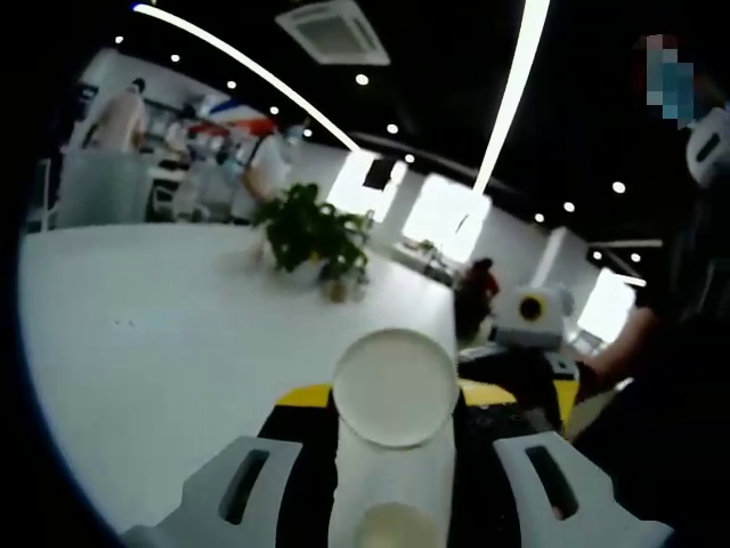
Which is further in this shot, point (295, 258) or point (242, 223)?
point (242, 223)

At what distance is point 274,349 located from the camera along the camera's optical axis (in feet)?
1.393

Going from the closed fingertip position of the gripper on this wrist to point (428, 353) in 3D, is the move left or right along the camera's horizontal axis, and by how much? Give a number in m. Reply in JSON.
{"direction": "right", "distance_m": 0.020}

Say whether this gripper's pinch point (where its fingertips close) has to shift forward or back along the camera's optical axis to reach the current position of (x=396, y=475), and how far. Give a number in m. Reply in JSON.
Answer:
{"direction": "forward", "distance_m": 0.142}

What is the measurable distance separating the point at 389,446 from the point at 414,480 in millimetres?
304

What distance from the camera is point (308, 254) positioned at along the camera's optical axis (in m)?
0.699

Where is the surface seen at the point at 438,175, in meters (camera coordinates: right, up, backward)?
(1.117, 2.351, -5.009)

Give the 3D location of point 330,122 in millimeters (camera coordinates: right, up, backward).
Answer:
(-1211, 3264, -4164)

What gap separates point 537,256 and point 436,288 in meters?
4.021

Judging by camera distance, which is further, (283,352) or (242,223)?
(242,223)

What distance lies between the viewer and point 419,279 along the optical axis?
1777mm

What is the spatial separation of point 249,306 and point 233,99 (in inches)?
215.47

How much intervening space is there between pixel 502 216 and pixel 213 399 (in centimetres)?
542.4

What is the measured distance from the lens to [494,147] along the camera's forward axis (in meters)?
2.536

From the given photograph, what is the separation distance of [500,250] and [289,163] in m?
4.530

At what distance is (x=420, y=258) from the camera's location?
3.334 metres

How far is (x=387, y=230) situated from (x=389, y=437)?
5.391 metres

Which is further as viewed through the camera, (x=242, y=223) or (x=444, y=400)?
(x=242, y=223)

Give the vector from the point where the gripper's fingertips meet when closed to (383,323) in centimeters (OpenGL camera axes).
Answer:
(-1.3, -8.9, -65.6)

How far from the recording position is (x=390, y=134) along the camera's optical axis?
4.246 metres

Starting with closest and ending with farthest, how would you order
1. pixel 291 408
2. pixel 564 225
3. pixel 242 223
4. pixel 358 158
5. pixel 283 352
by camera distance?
pixel 291 408 → pixel 283 352 → pixel 242 223 → pixel 564 225 → pixel 358 158

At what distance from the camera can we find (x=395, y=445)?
0.238ft

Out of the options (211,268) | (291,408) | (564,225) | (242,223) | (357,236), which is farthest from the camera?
(564,225)

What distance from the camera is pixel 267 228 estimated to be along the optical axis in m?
0.687

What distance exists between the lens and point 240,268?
0.663 m

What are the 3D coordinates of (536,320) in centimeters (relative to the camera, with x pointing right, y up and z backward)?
(15.1, -4.0, -21.3)

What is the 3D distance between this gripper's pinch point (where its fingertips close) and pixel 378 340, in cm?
3.2
